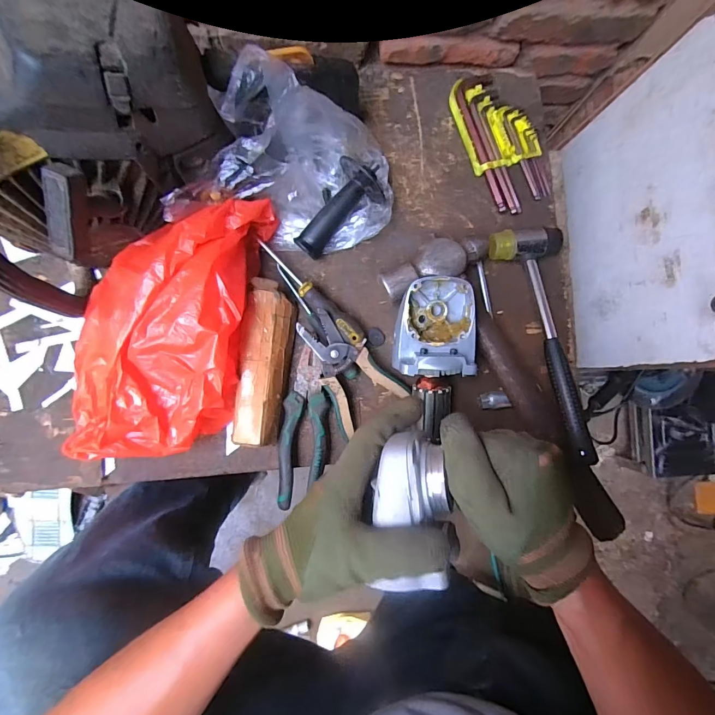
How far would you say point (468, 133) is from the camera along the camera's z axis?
0.46m

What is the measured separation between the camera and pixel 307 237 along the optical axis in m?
0.42

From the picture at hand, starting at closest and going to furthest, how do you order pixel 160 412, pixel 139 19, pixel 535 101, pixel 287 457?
pixel 139 19 < pixel 160 412 < pixel 287 457 < pixel 535 101

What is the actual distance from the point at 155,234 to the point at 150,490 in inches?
11.60

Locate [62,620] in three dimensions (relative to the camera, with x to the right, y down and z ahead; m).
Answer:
(-0.221, 0.197, 0.283)

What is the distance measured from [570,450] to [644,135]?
0.40 metres

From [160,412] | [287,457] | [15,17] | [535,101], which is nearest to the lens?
[15,17]

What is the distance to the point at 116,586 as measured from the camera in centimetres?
31.5

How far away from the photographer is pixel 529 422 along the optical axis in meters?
0.40

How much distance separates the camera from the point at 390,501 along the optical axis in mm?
256

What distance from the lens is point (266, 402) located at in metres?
0.41

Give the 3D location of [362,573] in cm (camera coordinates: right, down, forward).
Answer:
(0.3, 13.2, 23.1)

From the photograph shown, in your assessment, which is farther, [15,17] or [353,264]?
[353,264]

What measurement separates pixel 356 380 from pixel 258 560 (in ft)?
0.75

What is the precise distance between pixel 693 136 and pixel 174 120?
51.2 centimetres

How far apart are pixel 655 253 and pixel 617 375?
0.58 metres

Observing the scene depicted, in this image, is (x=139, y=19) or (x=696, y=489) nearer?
(x=139, y=19)

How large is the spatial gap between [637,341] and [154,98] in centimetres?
54.9

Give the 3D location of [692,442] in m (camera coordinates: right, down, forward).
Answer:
(1.039, 0.265, 1.172)

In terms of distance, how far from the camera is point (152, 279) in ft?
1.16

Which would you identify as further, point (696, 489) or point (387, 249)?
point (696, 489)

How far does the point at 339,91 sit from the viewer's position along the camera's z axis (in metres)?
0.39

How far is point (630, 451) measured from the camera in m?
1.19
